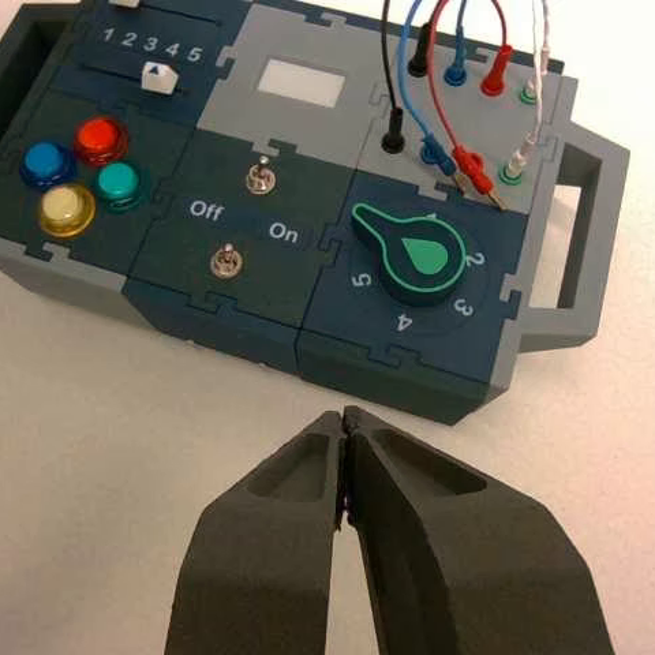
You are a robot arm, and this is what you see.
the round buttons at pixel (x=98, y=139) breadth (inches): 1.1
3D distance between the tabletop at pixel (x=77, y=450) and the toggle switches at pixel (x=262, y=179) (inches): 8.2
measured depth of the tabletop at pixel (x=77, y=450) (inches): 14.6
